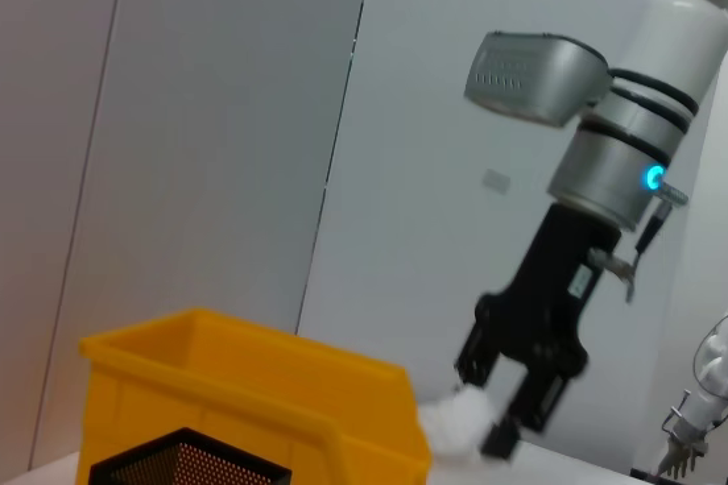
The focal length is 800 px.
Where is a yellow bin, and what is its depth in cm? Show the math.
Position in the image: (356, 432)
Opposite edges: (87, 397), (413, 397)
Apparent size = 413 - 87 = 326 px
Real size: about 22.4 cm
Depth = focal length * real size / apparent size = 800 * 22.4 / 326 = 55.0 cm
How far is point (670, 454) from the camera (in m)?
1.990
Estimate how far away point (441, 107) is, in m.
0.917
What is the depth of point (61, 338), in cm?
58.6
